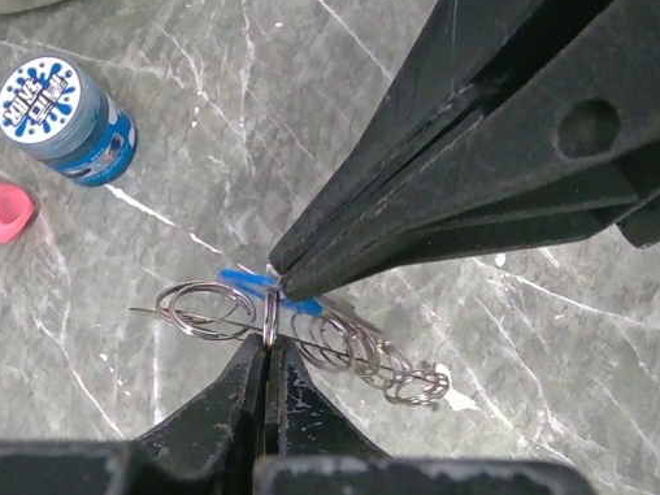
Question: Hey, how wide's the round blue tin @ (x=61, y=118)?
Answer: The span of the round blue tin @ (x=61, y=118) from edge to edge is 5.9 centimeters.

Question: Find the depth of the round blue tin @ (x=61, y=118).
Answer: The depth at the round blue tin @ (x=61, y=118) is 33.7 centimeters.

